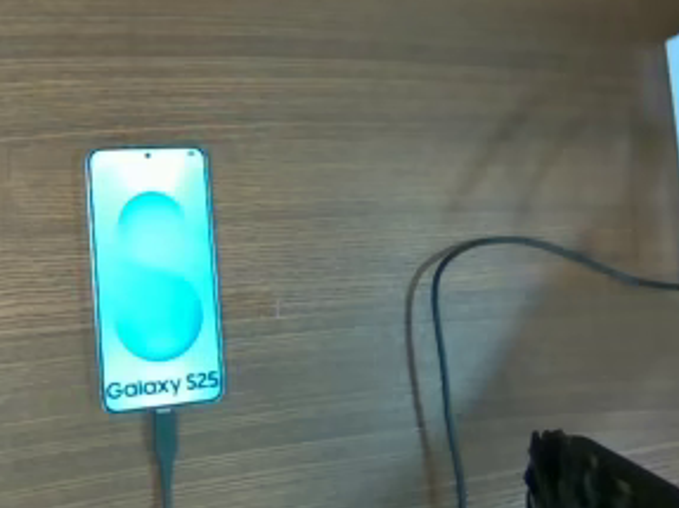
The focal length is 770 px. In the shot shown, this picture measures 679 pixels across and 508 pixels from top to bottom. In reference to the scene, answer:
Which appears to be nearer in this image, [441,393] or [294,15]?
[294,15]

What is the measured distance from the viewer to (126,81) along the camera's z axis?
42.6 centimetres

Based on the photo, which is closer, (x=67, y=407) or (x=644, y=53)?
(x=67, y=407)

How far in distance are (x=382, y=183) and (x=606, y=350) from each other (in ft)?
0.68

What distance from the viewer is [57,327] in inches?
15.78

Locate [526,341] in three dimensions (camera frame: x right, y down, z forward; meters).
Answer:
(0.120, 0.057, 0.551)

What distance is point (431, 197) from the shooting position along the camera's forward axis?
0.52 m

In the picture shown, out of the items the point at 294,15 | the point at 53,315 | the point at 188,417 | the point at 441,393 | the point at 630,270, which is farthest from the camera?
the point at 630,270

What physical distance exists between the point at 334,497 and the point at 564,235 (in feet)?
0.80

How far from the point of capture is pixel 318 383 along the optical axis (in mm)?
475

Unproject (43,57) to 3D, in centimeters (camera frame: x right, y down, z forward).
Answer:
(-16.5, -11.0, 40.4)

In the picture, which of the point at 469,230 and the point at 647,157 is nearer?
the point at 469,230

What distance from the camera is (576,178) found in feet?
1.91

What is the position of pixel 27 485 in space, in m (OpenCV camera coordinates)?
(-0.164, 0.123, 0.389)

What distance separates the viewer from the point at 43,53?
40.4 centimetres

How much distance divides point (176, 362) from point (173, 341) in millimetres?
12

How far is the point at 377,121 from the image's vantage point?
1.658 ft

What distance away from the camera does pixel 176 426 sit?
430 millimetres

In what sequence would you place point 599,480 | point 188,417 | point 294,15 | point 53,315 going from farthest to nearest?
point 294,15, point 188,417, point 53,315, point 599,480

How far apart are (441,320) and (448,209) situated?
73 mm

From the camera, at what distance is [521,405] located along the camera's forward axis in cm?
54.6

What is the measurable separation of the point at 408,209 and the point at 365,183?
3.4cm

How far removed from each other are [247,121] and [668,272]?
0.34 meters
